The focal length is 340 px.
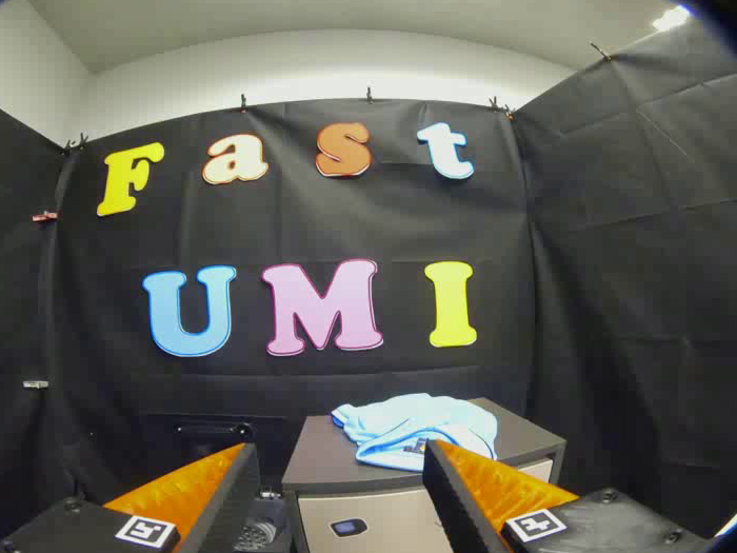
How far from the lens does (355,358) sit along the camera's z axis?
0.994 m

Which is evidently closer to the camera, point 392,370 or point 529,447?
point 529,447

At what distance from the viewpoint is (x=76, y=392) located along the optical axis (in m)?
0.831

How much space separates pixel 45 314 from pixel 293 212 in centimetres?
103.7

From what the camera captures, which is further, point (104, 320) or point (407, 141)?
point (407, 141)

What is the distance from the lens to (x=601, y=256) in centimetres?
86.2

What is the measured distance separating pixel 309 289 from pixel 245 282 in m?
0.197

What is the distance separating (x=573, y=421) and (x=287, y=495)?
934 millimetres

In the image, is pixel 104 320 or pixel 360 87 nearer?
pixel 104 320

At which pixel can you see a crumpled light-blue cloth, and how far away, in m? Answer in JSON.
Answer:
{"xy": [412, 429], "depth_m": 0.443}

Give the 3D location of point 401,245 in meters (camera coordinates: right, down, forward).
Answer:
(0.106, -0.112, 1.088)

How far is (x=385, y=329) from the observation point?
1.023 meters

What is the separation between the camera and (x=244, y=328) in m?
0.974

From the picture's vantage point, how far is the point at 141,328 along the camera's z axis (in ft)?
3.036

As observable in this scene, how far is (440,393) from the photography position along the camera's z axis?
3.273ft

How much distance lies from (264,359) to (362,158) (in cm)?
83.2

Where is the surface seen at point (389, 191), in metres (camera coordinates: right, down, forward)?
(0.072, -0.330, 1.130)

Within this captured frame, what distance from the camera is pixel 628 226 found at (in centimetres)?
77.1
